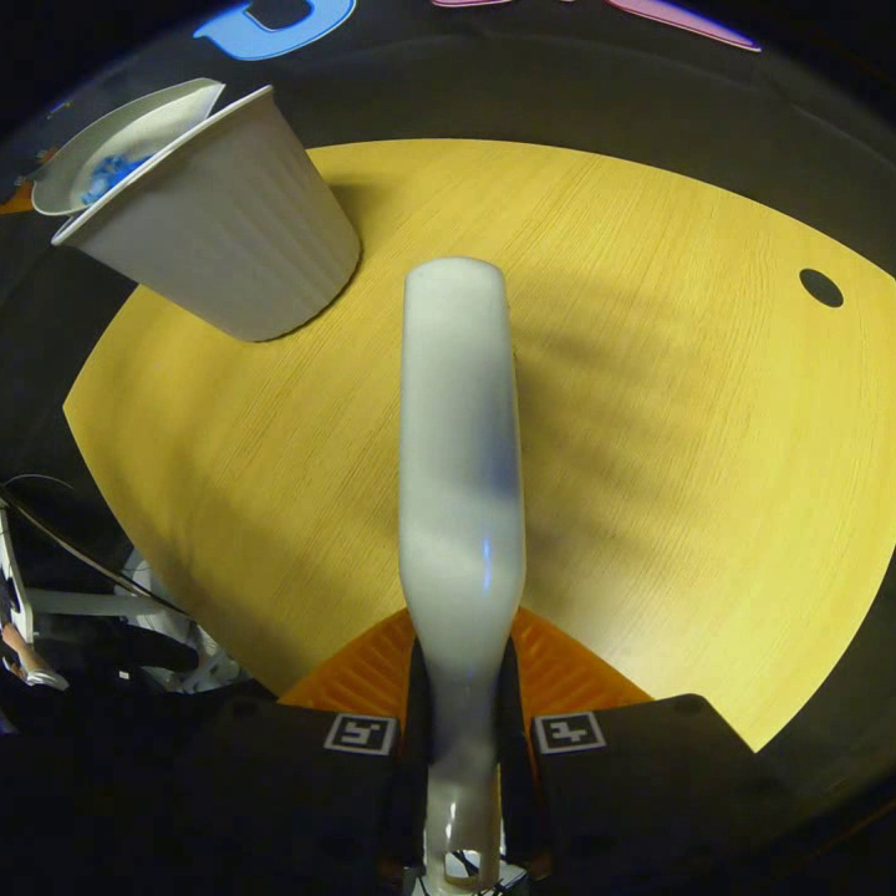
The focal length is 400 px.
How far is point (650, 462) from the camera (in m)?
0.178
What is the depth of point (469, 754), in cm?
8.4
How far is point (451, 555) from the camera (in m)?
0.089
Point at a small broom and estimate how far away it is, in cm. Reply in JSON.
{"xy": [462, 473], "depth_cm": 9.2}
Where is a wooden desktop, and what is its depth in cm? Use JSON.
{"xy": [676, 473], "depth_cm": 17.5}
